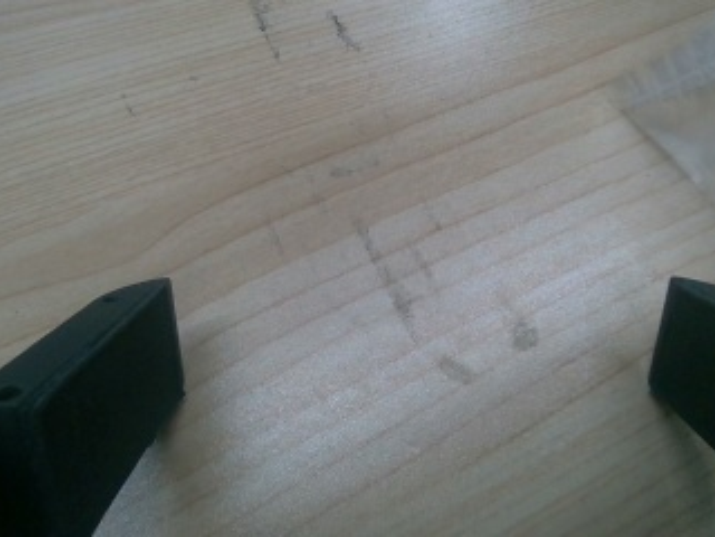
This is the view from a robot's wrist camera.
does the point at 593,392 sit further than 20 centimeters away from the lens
no

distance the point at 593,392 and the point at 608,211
A straight line from the point at 593,392 to the point at 608,211 would be 4.6 centimeters long.

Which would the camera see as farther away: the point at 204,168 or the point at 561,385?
For the point at 204,168 versus the point at 561,385, the deeper object is the point at 204,168.

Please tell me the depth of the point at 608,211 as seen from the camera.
Along the camera's viewing axis, the point at 608,211 is 11.9 centimeters out.

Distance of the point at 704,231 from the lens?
The point at 704,231 has a depth from the camera of 11.7 centimeters.

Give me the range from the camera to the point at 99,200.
Seen from the camera, the point at 99,200 lies at a depth of 12.1 centimeters.

